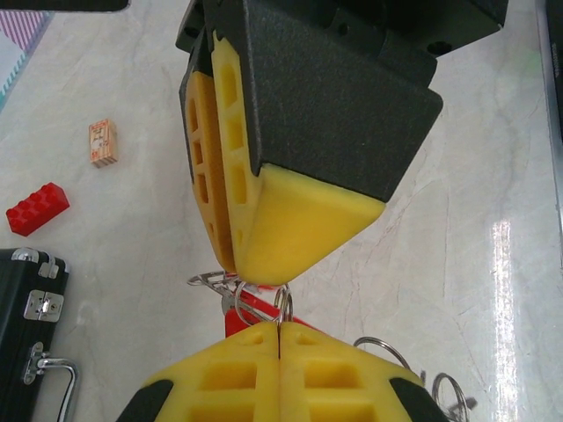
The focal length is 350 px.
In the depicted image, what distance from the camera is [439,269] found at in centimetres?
30.8

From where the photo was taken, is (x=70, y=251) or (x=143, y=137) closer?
(x=70, y=251)

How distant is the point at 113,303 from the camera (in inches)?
14.03

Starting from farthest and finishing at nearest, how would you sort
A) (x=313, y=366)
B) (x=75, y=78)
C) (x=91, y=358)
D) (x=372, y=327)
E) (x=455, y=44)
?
(x=75, y=78) → (x=91, y=358) → (x=372, y=327) → (x=455, y=44) → (x=313, y=366)

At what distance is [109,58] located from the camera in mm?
508

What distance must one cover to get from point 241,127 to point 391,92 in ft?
0.118

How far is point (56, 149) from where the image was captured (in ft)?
1.501

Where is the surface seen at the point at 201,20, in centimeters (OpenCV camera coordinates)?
(-2.5, -6.3, 11.3)

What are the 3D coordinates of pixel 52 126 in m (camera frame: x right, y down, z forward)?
(-0.312, -0.120, 0.477)

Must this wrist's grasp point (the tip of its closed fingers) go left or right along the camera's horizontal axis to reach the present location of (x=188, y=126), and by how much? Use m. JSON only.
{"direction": "left", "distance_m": 0.031}

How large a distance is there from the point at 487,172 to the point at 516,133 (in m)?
0.055

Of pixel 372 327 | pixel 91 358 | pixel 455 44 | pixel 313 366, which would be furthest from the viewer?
pixel 91 358

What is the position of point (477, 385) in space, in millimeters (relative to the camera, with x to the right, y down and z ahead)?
(159, 137, 270)

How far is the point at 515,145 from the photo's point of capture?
1.108 ft

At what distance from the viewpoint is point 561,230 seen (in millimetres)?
300

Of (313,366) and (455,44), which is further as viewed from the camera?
(455,44)

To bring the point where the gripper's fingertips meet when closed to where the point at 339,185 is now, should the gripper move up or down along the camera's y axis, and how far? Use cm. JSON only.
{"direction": "up", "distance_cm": 4.1}

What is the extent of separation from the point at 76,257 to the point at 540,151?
497mm

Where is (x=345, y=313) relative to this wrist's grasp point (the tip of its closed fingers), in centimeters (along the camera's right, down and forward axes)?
(6.1, 5.6, 21.7)

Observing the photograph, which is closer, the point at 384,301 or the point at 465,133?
the point at 384,301

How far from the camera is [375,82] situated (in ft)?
0.257

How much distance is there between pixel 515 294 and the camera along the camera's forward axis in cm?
28.8

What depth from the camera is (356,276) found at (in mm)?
320

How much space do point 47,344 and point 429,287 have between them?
0.370 m

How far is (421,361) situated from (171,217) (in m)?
0.281

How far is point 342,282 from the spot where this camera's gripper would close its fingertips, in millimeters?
237
